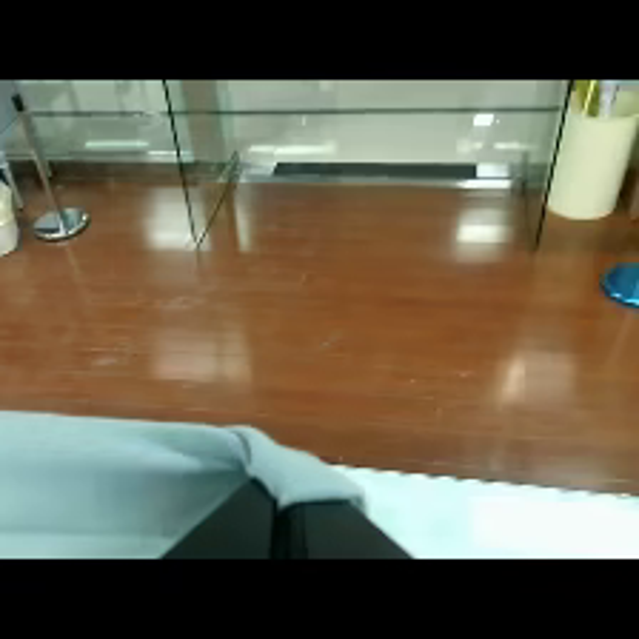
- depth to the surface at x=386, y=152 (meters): 1.32
